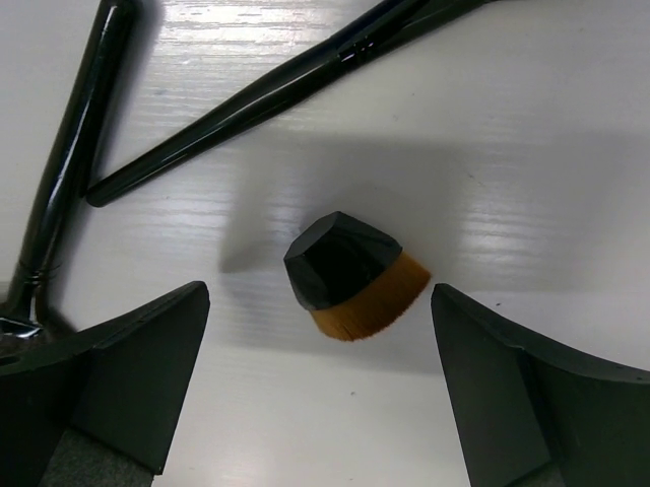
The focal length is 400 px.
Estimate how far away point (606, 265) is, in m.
0.142
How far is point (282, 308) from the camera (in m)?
0.166
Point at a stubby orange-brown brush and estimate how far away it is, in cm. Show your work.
Pixel: (352, 276)
Edges: (304, 231), (394, 321)
Apparent span = sqrt((394 - 304)^2 + (321 - 231)^2) = 127 px
Actual span ≈ 4.4 cm
Depth = focal length * actual span / apparent span = 400 * 4.4 / 127 = 13.9 cm
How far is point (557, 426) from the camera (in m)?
0.066
